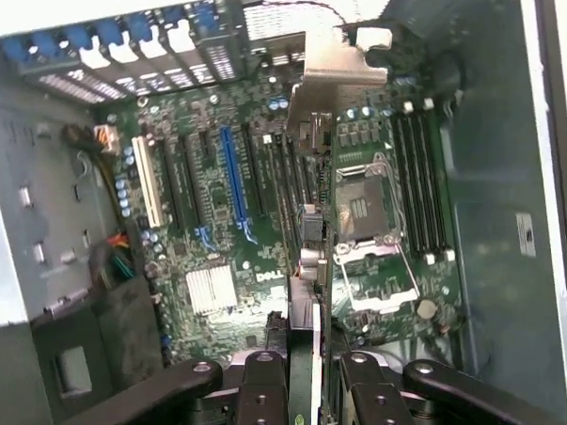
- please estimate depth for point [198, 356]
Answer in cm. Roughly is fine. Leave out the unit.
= 38
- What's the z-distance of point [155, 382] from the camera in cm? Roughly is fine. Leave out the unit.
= 9
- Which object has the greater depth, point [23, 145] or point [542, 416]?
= point [23, 145]
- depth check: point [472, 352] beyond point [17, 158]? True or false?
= True
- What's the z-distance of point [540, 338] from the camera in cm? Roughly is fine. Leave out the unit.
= 25
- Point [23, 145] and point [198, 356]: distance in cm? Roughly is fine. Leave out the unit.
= 25
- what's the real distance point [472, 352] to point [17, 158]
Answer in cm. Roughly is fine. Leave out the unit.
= 43
